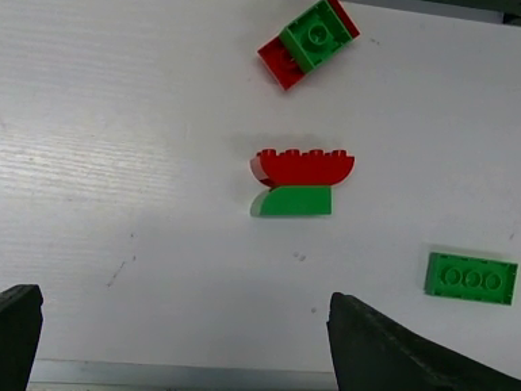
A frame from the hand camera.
Once the picture is rotated 180 degrees, which would have the larger top-origin y pixel value, the green brick near x=454, y=276 or the green lego near x=282, y=202?
[A] the green brick
[B] the green lego

B

Would sliding the green brick near x=454, y=276 a little rightward in the image bring it nearer to the red lego near x=288, y=168?
[A] no
[B] yes

A

Taking the green brick near x=454, y=276 as zero, is the gripper's sideways error toward the camera's left or right?
[A] left
[B] right

A

